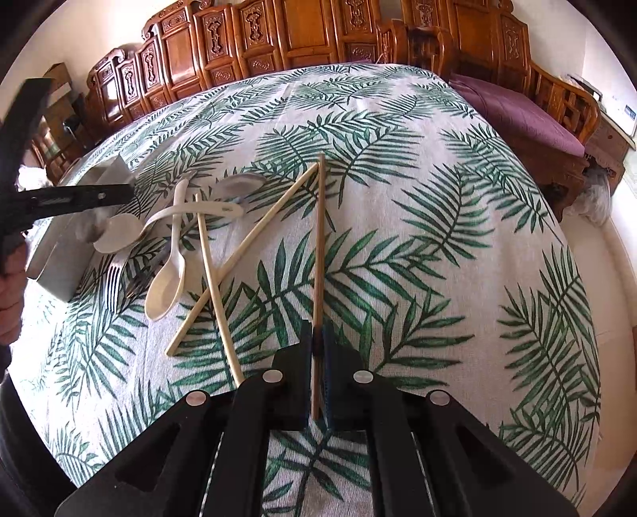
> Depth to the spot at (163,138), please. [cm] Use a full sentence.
In this image, the depth of the spot at (163,138) is roughly 34.3 cm.
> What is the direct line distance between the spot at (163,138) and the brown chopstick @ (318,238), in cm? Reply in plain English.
Straight-line distance, the spot at (163,138) to the brown chopstick @ (318,238): 40.8 cm.
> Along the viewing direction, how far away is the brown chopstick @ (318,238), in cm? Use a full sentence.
In camera coordinates, the brown chopstick @ (318,238) has a depth of 16.0 cm.
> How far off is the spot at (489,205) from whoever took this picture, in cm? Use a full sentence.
From the lens, the spot at (489,205) is about 16.0 cm away.
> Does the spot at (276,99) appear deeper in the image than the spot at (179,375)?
yep
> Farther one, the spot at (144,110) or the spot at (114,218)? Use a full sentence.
Between the spot at (144,110) and the spot at (114,218), the more distant from the lens is the spot at (144,110).
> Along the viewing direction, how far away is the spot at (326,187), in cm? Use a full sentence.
The distance between the lens and the spot at (326,187) is 18.9 cm.
